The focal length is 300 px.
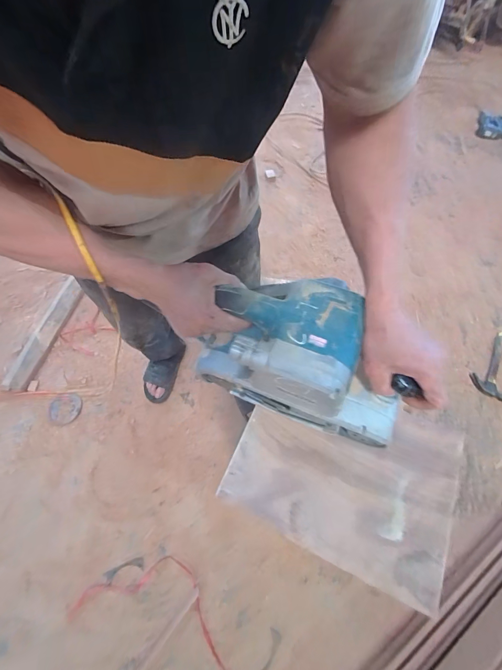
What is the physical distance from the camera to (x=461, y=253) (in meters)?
1.45

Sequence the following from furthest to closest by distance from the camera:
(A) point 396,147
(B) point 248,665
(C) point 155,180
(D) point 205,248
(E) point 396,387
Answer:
(B) point 248,665, (D) point 205,248, (E) point 396,387, (A) point 396,147, (C) point 155,180

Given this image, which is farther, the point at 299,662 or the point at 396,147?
the point at 299,662

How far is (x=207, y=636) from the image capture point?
0.80 meters

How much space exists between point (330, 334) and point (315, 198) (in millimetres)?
1519

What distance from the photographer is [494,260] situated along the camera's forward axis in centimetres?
136.9

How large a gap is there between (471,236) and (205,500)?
5.493ft

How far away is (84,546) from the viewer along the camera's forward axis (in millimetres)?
898

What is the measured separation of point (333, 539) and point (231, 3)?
0.51 meters

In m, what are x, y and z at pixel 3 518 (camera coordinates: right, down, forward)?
(-0.771, 0.573, 0.934)

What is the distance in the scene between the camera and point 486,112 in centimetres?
191.9

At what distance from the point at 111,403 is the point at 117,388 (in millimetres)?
59

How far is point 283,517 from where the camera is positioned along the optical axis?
0.40m

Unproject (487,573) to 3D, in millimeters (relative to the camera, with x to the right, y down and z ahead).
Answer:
(667, 673, 844)

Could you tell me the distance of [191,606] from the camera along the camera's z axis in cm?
82.2

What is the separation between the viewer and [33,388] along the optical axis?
1.14 meters

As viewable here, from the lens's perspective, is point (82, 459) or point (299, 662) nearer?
point (299, 662)

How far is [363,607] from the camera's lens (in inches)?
31.62

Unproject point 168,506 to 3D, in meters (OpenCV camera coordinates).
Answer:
(-0.259, 0.540, 0.944)

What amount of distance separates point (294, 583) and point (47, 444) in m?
0.92

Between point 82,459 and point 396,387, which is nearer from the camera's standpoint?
point 396,387

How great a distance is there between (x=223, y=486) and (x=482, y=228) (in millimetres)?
1751

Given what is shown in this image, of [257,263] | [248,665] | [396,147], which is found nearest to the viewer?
[396,147]
